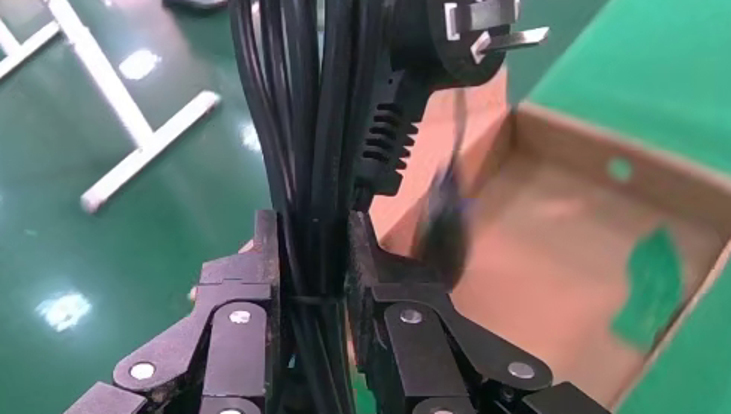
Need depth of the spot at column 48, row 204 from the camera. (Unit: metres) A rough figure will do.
1.56 metres
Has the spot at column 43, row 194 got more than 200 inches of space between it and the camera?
no
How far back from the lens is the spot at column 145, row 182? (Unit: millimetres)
1542 millimetres
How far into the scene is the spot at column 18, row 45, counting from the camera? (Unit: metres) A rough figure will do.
2.04 metres
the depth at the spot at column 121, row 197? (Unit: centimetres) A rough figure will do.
153 centimetres
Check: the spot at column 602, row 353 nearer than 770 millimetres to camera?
yes
